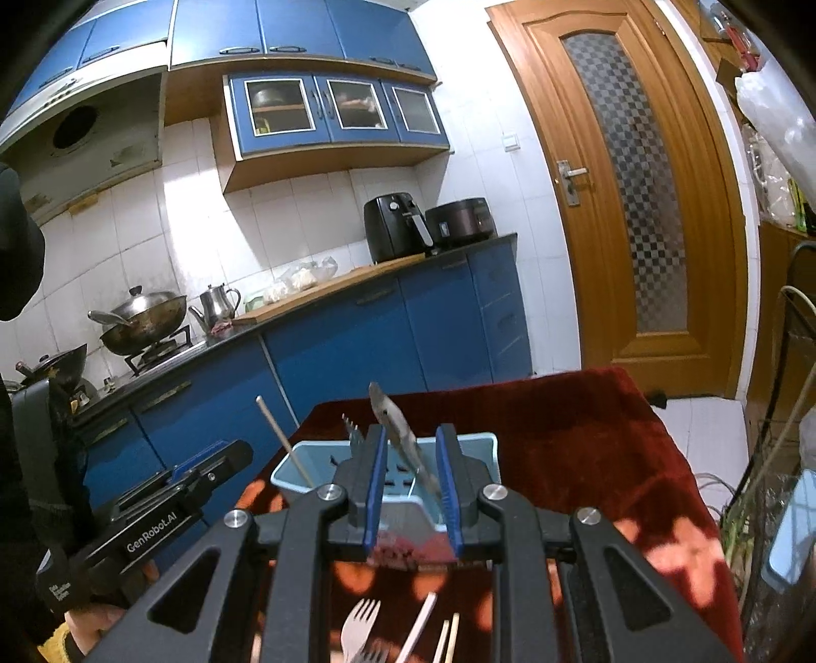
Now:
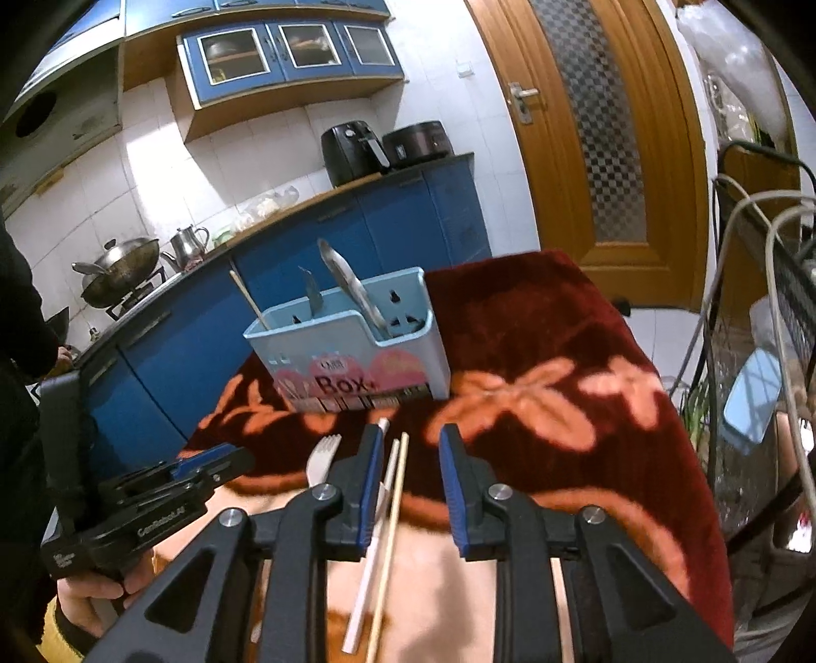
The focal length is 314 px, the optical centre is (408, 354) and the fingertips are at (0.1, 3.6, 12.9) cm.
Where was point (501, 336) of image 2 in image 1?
[564, 493]
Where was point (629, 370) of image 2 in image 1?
[694, 538]
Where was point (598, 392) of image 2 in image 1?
[662, 567]
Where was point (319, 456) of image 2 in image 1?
[355, 623]
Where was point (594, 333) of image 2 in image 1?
[662, 492]
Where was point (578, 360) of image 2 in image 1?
[642, 524]
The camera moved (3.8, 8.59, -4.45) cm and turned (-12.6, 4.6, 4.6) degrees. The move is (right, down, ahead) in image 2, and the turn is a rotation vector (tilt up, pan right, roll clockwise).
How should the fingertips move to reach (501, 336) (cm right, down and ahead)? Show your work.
Same point in image 1: (564, 493)
Lens distortion: too large to triangulate
Depth by eye ≈ 34.1 cm
Right of the camera ≈ 10.3 cm
Down from the camera ≈ -2.0 cm
From the fingertips = (right, down, depth) - fingertips = (10.3, -2.0, 34.1) - (0.1, 3.6, 12.9) = (10.2, -5.6, 21.2) cm
Is that point where the fingertips would close? no
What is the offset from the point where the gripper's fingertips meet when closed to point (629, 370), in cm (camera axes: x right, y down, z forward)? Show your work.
Same point in image 1: (694, 538)
Lens distortion: too large to triangulate
Depth by eye ≈ 23.7 cm
Right of the camera ≈ 20.4 cm
Down from the camera ≈ 1.5 cm
From the fingertips = (right, down, depth) - fingertips = (20.4, 1.5, 23.7) - (0.1, 3.6, 12.9) = (20.3, -2.1, 10.8) cm
Is that point where the fingertips would close? no
